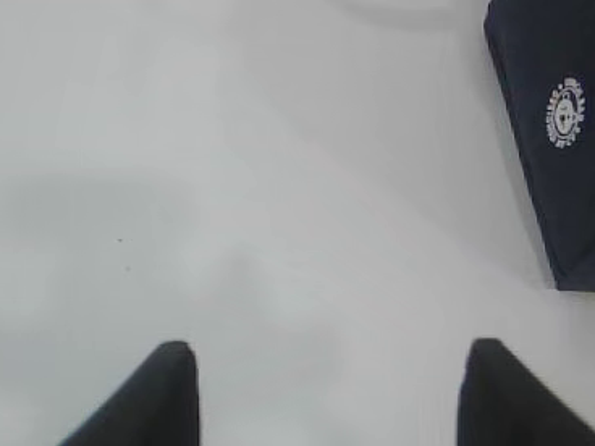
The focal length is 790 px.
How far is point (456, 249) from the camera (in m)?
0.433
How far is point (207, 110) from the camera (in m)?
0.500
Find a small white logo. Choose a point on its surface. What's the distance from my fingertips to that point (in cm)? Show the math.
Where the fingertips would meet: pixel (328, 396), depth ~ 12.0 cm
Small white logo: pixel (568, 115), depth ~ 40.3 cm
Ahead = object depth - fingertip depth = 40.3 - 12.0 = 28.3 cm
Right of the fingertips ~ 12.6 cm
Down from the fingertips ~ -6.8 cm
Distance = sqrt(ahead**2 + right**2 + down**2) = sqrt(28.3**2 + 12.6**2 + (-6.8)**2) = 31.7 cm
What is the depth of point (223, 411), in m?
0.377
